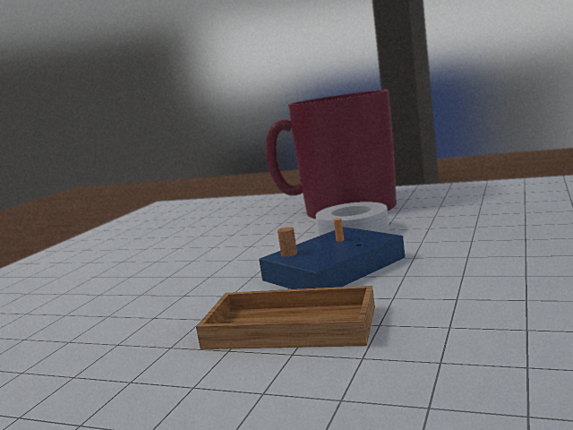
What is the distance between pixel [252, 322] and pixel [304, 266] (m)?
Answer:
0.056 metres
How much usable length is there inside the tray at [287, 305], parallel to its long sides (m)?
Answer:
0.080 metres
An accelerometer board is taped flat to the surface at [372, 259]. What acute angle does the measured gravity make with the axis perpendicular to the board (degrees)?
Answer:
90°
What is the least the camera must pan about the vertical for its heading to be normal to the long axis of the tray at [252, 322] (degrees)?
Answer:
14°
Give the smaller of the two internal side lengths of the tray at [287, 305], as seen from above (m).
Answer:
0.040 metres
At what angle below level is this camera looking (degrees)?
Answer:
13°
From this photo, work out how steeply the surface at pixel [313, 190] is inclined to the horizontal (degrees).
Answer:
87°
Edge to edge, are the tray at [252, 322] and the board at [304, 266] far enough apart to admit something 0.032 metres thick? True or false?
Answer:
false
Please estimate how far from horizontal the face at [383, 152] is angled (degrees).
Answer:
88°
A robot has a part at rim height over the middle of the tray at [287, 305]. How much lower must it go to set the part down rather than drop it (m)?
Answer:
0.010 metres
